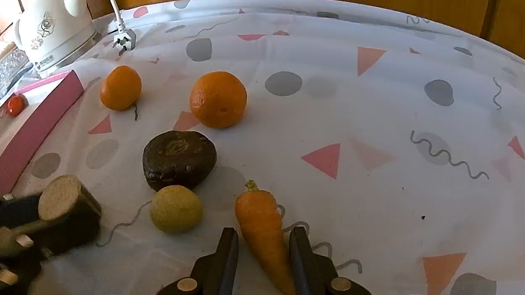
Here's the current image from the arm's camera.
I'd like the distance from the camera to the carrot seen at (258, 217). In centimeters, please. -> The camera is 11.4 centimeters from the carrot seen at (258, 217).
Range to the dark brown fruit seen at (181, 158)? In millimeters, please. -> Close to 133 millimeters.
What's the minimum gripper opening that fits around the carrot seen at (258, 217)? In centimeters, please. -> It's about 1.5 centimeters across.
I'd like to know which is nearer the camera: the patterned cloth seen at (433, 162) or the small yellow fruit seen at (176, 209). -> I'd say the small yellow fruit.
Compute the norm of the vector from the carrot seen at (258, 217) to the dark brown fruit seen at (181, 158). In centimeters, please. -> Around 5.3 centimeters.
